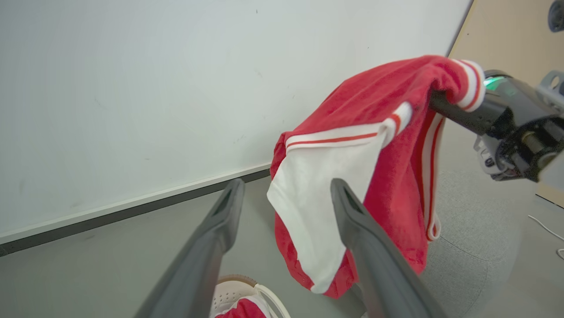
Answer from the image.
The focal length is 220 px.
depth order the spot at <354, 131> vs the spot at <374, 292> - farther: spot at <354, 131>
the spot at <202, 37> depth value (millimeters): 548
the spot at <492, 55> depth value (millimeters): 1173
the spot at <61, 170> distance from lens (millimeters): 510
